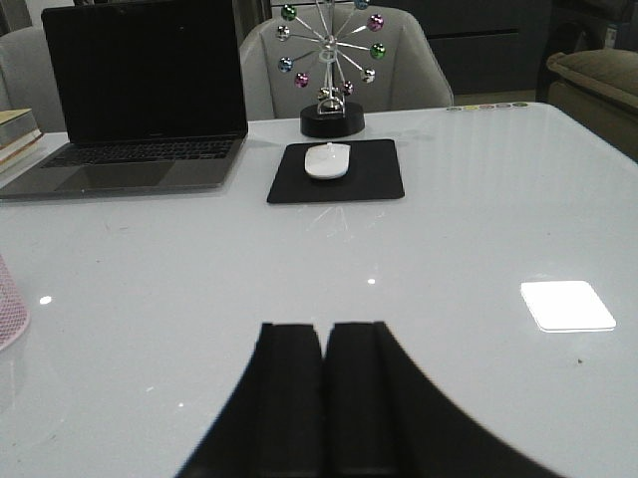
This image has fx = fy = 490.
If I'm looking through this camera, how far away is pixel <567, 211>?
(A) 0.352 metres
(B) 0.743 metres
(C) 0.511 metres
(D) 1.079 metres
C

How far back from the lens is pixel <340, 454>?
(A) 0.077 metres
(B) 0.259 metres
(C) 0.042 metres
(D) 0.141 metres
A

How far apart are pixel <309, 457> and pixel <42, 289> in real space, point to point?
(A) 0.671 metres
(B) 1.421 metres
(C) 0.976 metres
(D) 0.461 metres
D

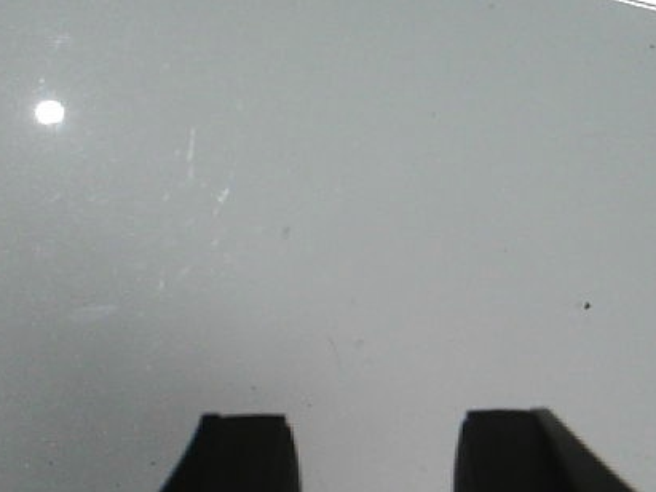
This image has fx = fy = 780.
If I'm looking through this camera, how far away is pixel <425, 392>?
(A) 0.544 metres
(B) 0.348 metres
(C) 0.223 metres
B

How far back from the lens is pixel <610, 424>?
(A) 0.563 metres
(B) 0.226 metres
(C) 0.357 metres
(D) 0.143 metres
C

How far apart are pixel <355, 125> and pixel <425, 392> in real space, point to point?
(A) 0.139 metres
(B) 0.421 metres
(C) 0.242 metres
A

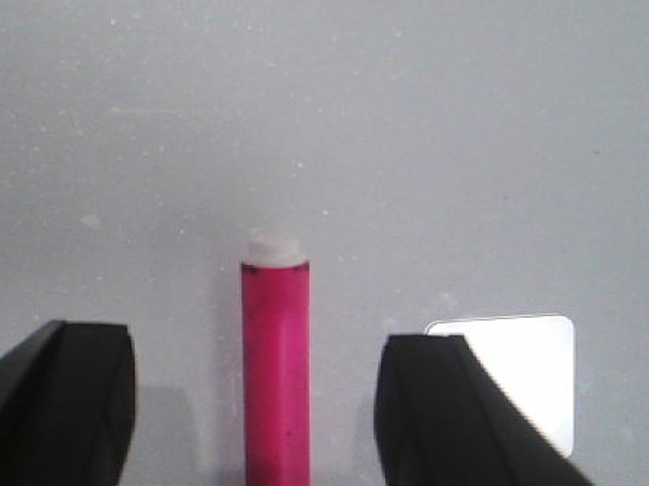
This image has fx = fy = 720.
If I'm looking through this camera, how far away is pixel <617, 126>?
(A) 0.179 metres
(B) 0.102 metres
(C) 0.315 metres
A

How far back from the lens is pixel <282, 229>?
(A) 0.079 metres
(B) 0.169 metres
B

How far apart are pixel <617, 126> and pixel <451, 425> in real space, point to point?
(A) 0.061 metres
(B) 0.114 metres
B

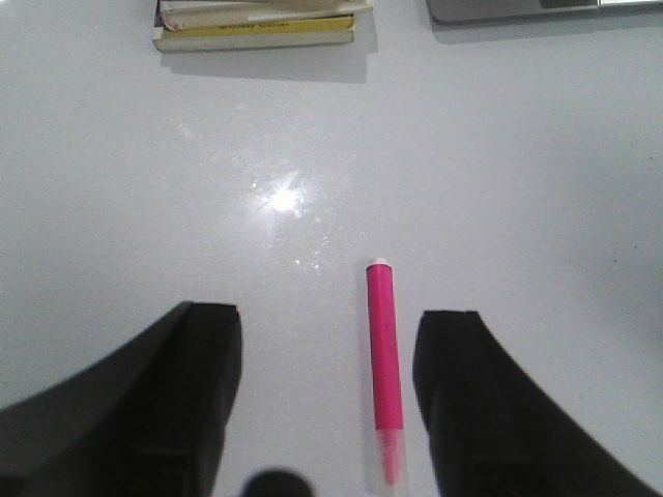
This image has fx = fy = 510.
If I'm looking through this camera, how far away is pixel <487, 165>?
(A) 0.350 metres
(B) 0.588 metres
A

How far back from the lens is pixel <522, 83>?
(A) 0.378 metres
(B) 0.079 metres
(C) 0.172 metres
A

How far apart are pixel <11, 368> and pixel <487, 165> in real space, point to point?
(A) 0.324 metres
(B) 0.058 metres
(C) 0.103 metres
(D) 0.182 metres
A

